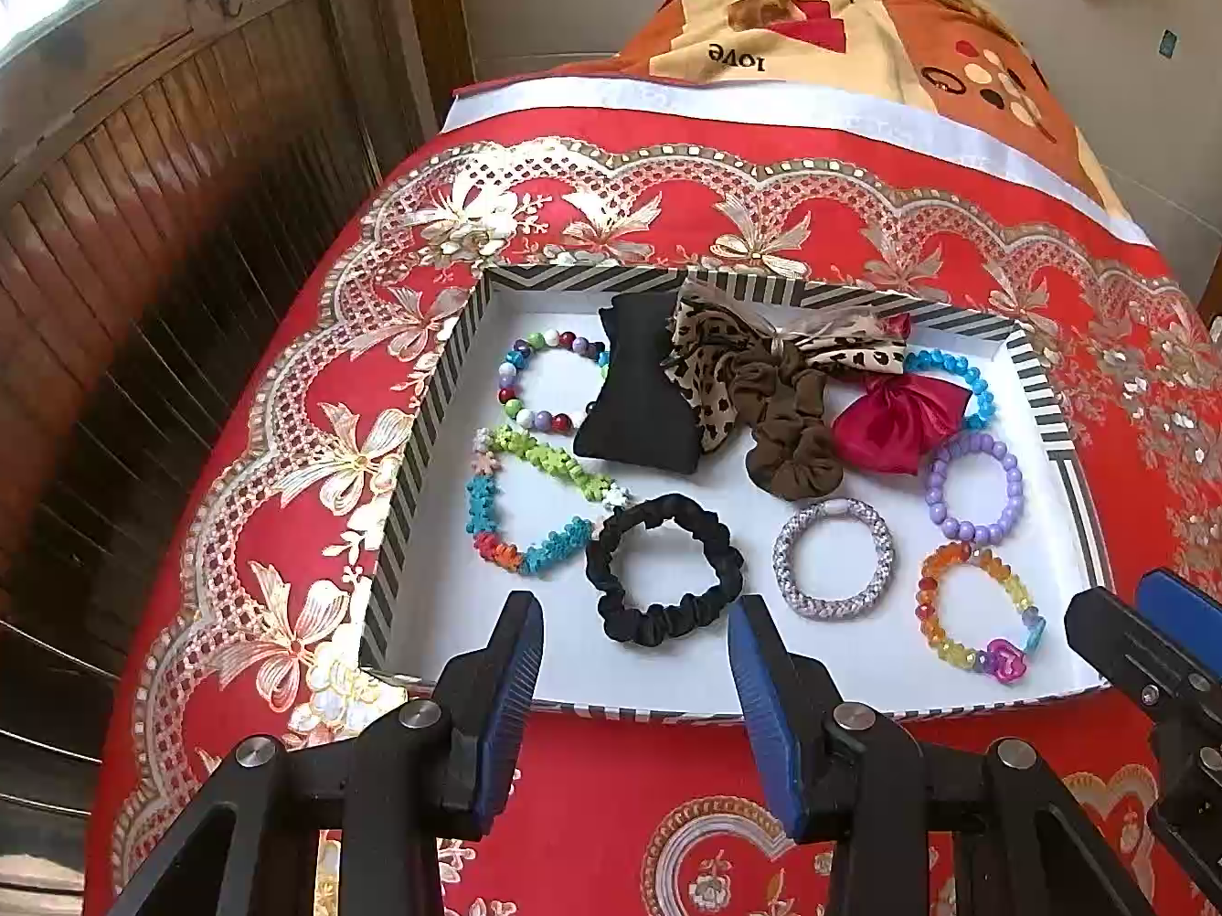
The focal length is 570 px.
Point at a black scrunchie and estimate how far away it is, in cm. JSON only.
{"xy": [663, 623], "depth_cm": 21.9}
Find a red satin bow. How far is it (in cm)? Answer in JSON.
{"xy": [901, 418], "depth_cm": 25.7}
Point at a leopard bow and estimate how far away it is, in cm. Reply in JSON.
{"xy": [754, 372], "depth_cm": 26.4}
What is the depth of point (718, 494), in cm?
26.0
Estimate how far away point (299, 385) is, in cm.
30.3
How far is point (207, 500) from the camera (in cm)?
26.0
